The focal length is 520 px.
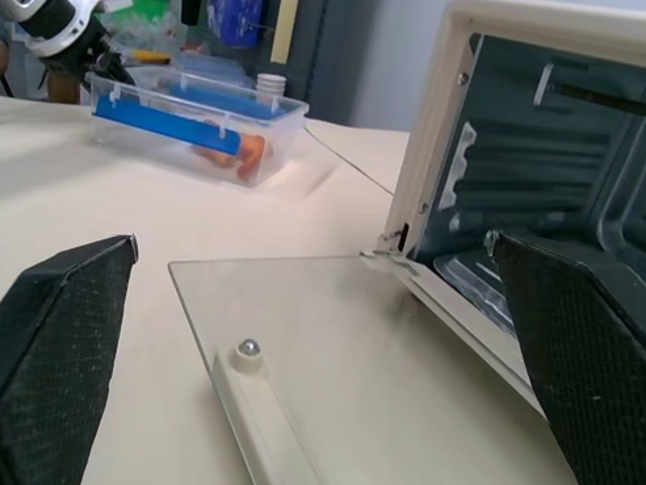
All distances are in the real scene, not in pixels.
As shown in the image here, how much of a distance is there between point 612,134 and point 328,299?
0.25m

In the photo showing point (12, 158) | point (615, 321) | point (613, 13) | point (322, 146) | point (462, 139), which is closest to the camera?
point (615, 321)

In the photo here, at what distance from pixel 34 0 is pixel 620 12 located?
43.0 cm

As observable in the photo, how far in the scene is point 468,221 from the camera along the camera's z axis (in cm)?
34.0

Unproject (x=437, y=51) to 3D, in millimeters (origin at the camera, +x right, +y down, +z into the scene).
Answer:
(65, -107, 290)

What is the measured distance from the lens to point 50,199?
388mm

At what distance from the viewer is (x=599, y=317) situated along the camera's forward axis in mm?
72

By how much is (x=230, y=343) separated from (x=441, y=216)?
15.0 cm

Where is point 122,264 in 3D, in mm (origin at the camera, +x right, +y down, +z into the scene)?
(-37, 4, 95)

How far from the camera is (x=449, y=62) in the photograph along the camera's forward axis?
28.8cm

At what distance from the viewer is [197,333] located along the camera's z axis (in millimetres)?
281

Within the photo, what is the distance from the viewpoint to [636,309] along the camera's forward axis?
2.71 inches

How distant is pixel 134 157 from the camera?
496 millimetres

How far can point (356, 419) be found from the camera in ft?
0.84

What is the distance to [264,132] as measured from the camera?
47.3 centimetres

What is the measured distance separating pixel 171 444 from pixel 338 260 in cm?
22.0

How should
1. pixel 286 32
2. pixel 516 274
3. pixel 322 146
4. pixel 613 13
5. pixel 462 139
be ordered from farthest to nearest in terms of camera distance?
pixel 286 32, pixel 322 146, pixel 462 139, pixel 613 13, pixel 516 274

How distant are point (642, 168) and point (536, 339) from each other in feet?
1.24

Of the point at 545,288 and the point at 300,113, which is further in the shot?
the point at 300,113

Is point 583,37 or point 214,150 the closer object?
point 583,37

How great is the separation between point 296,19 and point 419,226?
81.2cm

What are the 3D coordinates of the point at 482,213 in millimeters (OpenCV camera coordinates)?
(104, -19, 344)

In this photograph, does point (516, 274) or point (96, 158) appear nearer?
point (516, 274)
